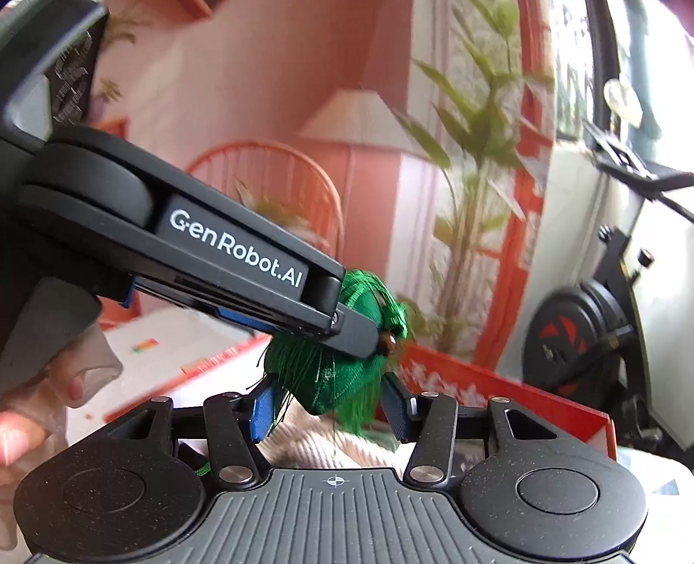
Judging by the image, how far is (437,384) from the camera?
27.2 cm

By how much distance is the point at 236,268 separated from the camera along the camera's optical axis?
0.198ft

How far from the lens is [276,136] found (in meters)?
0.632

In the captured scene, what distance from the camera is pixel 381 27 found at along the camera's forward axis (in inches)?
20.19

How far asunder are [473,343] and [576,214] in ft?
2.438

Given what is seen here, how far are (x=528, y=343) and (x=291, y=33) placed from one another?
1223mm

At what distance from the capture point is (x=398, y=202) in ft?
2.260

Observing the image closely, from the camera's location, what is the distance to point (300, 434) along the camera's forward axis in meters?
0.223

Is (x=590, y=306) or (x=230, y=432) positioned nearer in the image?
(x=230, y=432)

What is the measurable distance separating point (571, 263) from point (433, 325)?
77.1 centimetres

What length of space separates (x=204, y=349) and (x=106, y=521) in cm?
46.2

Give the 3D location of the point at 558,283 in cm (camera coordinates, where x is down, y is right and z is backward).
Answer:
(-8.3, 91.0, -107.2)

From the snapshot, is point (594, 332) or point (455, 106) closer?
point (455, 106)

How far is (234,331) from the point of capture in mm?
529

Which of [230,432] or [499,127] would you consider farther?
[499,127]

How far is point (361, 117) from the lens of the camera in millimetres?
611

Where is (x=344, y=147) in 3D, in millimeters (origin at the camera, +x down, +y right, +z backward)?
(-336, 26, -642)
